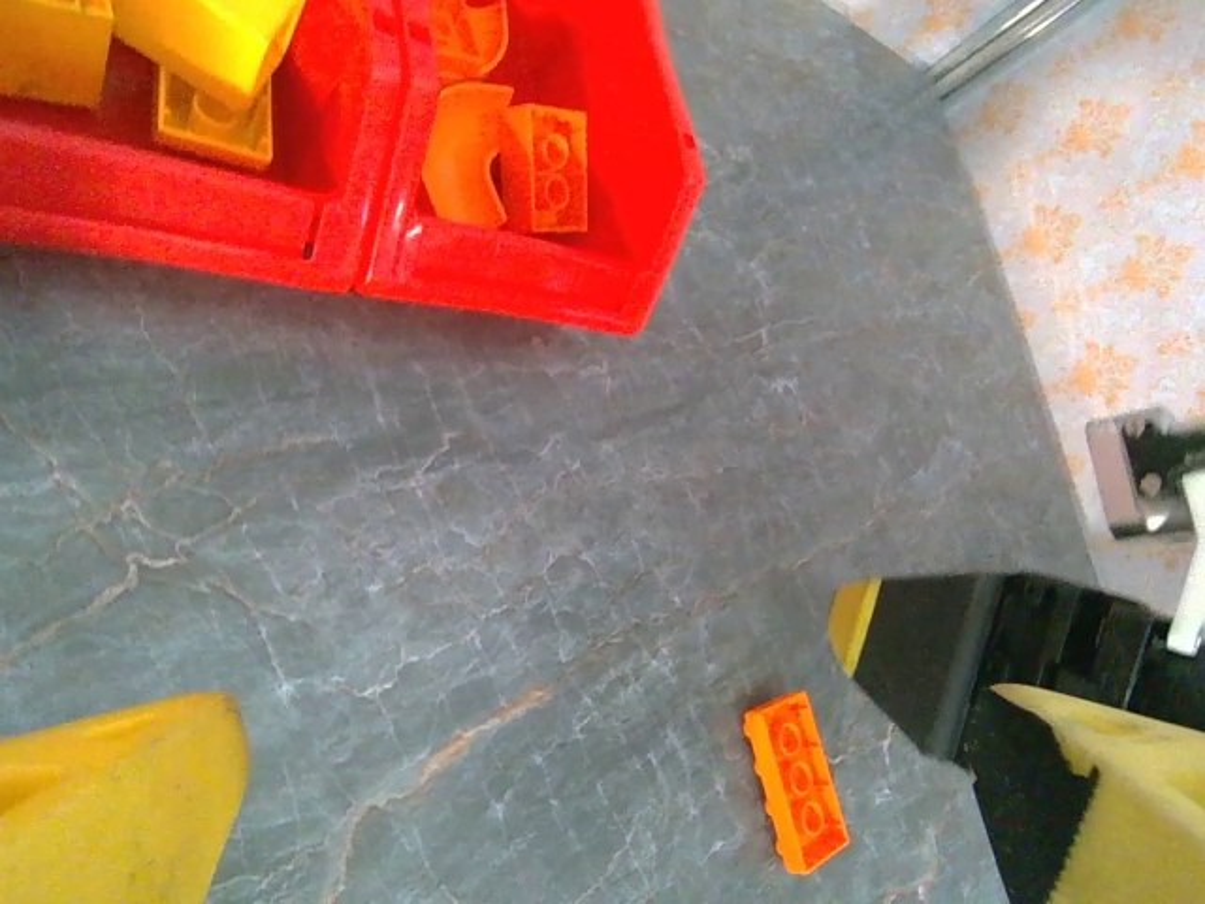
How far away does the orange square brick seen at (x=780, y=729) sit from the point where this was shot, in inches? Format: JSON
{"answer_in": 12.0}
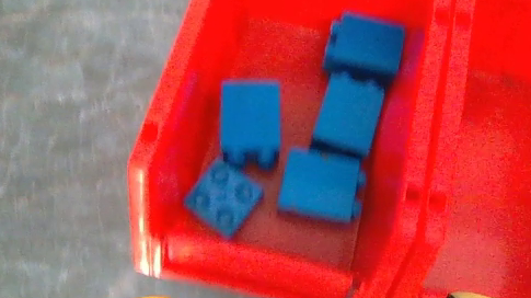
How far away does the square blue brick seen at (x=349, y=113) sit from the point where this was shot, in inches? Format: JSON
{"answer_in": 9.2}
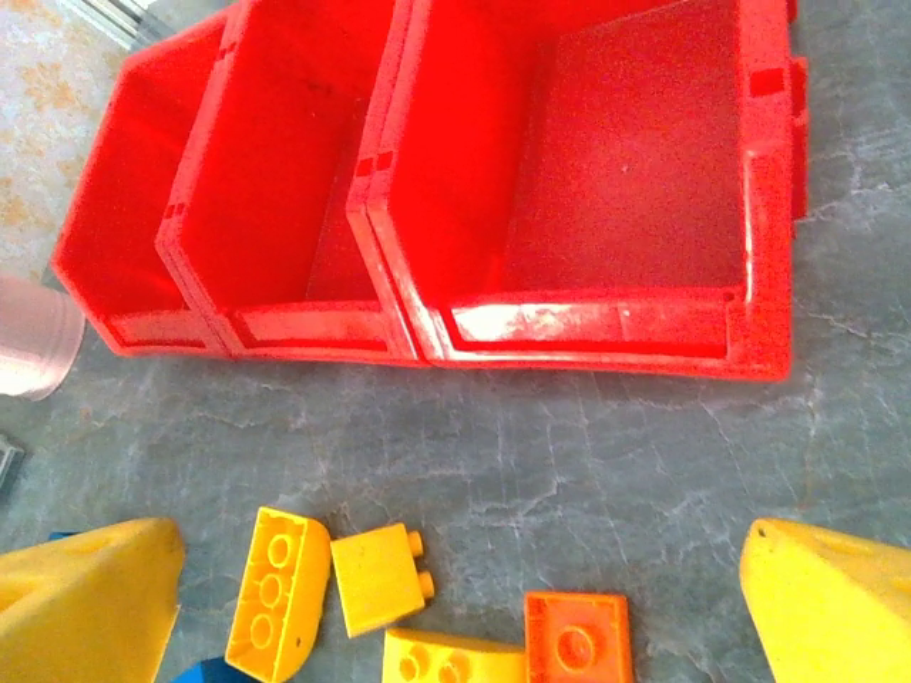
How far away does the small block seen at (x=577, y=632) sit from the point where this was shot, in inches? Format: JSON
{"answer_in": 6.9}
